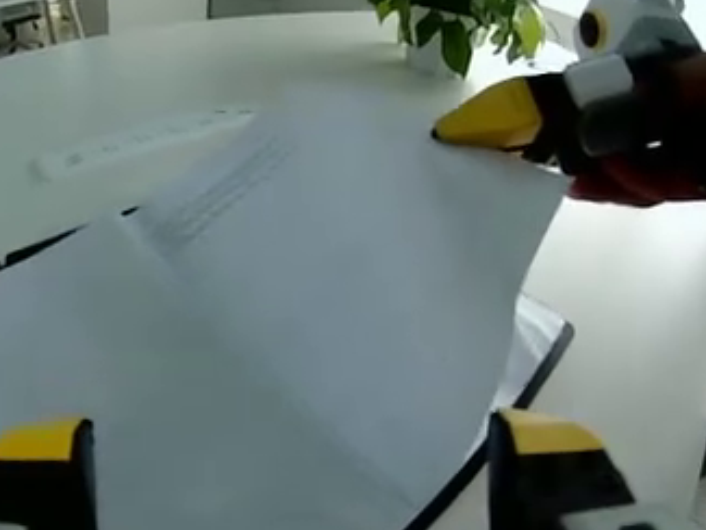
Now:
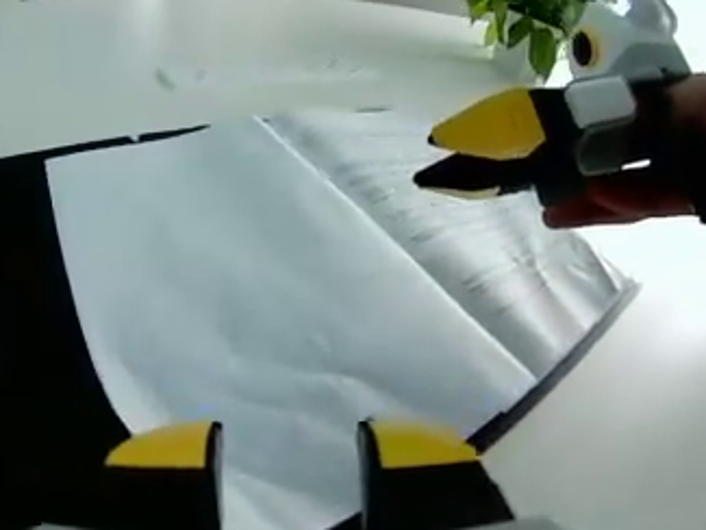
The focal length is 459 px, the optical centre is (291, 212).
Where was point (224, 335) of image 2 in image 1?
hidden
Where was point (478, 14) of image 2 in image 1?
[384, 13]
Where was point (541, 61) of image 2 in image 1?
[456, 57]
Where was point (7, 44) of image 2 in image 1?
out of view
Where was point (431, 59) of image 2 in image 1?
[335, 76]
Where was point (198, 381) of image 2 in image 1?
out of view
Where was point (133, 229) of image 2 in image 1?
out of view
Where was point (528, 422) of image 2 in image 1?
out of view
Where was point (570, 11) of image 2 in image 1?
out of view
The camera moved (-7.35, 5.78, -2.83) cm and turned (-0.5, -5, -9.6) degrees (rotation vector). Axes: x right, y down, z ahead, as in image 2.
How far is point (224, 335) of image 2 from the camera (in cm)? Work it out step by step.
Same point in image 1: hidden, so can't triangulate
Depth by eye ≈ 21.0 cm
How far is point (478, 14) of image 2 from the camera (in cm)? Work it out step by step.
Same point in image 1: (384, 13)
Lens distortion: too large to triangulate
Depth by eye ≈ 84.9 cm
